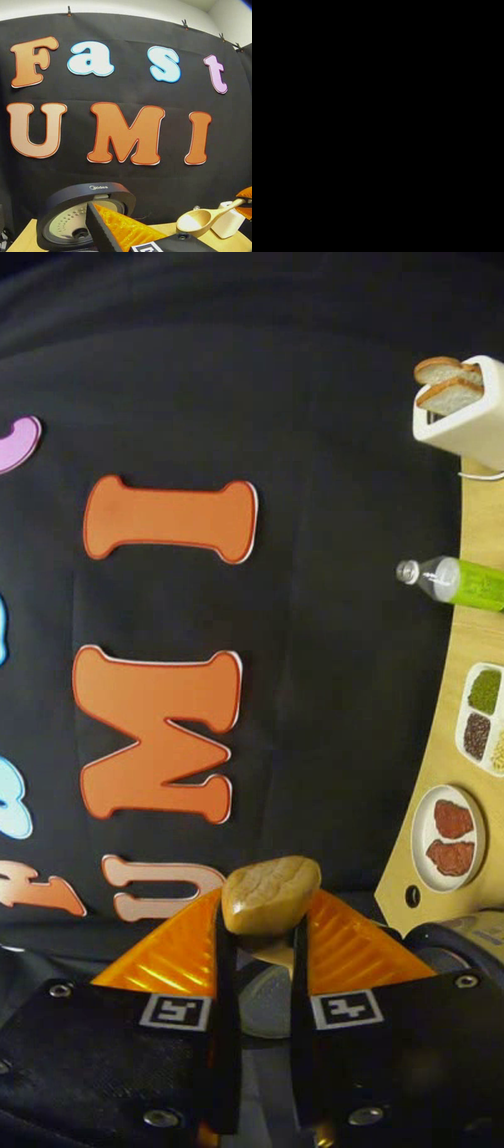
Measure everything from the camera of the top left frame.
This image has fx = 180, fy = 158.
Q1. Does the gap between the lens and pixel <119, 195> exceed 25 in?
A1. No

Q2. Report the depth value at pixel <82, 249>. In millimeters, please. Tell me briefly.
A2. The camera sees pixel <82, 249> at a depth of 347 mm.

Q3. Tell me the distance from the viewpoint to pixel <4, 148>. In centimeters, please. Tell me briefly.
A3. From the lens, pixel <4, 148> is about 76.9 cm away.

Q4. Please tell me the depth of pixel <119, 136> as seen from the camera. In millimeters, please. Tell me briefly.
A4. The z-distance from the camera to pixel <119, 136> is 810 mm.

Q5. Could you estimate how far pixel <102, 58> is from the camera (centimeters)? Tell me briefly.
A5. Pixel <102, 58> appears at a camera distance of 81.6 cm.

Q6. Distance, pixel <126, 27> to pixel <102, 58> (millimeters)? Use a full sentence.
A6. In the real scene, pixel <126, 27> and pixel <102, 58> are separated by 288 mm, point to point.

